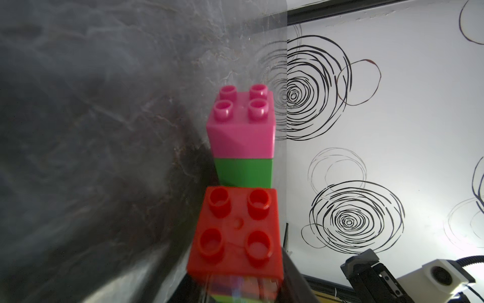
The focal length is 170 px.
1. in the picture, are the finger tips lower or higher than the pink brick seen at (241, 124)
lower
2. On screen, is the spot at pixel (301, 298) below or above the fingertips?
below
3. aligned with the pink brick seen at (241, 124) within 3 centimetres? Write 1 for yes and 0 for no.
0
